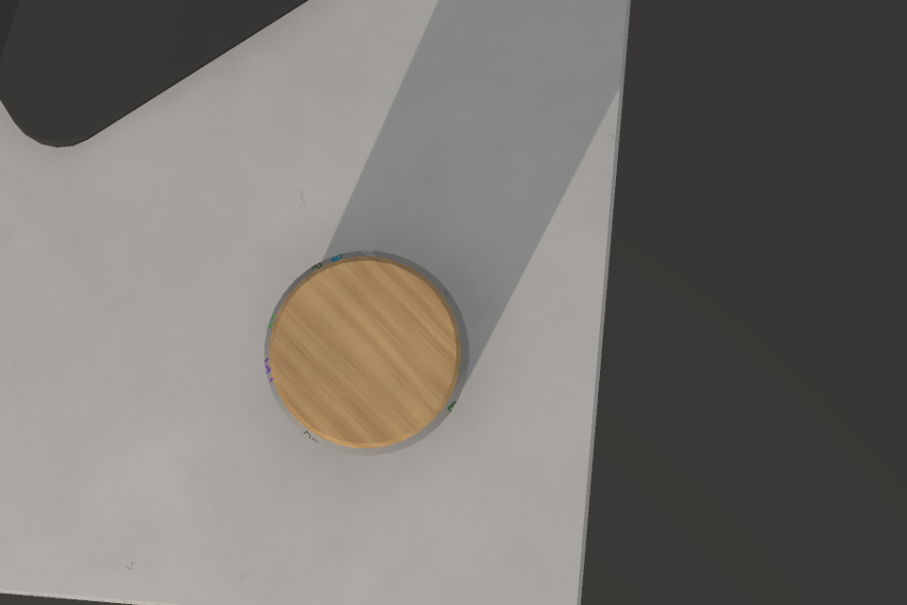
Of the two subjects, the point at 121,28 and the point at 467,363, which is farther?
the point at 121,28

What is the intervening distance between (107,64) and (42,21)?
0.04 m

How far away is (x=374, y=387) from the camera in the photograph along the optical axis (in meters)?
0.97

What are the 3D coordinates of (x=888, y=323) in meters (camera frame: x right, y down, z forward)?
(0.346, 0.017, 1.824)

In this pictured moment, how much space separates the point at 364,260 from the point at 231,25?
202mm

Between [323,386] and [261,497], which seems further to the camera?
[261,497]

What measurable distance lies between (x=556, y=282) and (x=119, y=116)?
0.23 meters

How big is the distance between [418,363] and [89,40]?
0.884 ft

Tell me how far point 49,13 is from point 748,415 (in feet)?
2.81

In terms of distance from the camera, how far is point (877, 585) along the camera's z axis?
5.956 ft

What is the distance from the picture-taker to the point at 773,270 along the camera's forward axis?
71.89 inches

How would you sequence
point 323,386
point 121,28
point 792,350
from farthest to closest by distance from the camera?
point 792,350 > point 121,28 > point 323,386

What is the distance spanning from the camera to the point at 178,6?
1119 mm

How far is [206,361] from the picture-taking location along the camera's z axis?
112.2cm

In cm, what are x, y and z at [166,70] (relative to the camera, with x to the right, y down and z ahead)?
(-14.0, -11.3, 111.7)

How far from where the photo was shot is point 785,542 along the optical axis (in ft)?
5.96

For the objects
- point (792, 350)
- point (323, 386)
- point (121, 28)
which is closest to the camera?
point (323, 386)

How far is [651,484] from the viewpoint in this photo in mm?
1819

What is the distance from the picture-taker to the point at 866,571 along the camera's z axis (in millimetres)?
1816

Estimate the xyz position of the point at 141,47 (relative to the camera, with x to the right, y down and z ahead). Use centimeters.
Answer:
(-15.2, -12.4, 111.8)

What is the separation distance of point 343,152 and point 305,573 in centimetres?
20.7

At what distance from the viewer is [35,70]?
1.12m

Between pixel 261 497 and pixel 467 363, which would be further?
pixel 261 497
